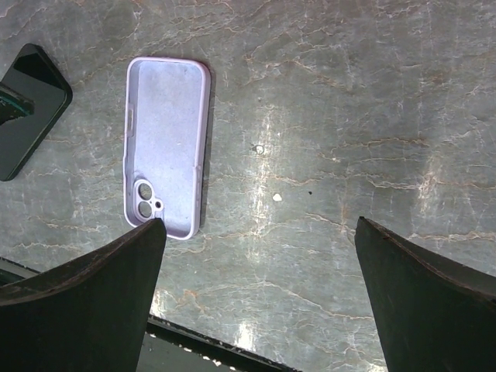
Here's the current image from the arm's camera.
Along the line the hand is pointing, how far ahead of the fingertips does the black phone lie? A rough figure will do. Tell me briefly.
7 inches ahead.
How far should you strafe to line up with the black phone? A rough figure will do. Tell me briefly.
Looks like 11 inches left.
